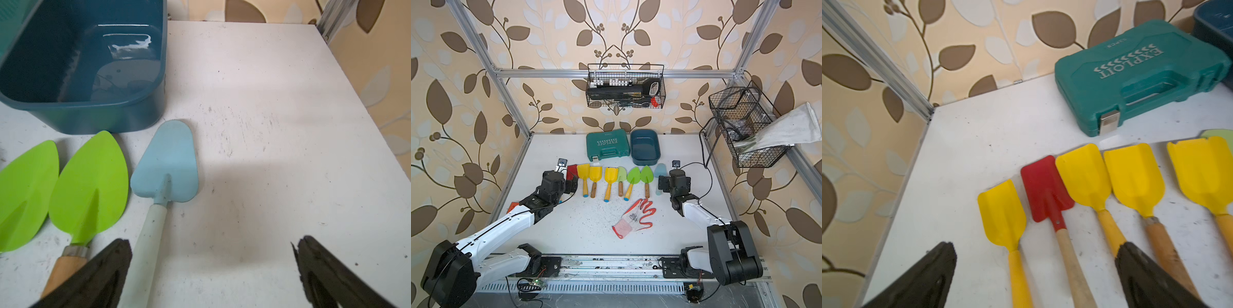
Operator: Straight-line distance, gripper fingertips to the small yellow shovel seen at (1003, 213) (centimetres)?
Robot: approximately 19.0 centimeters
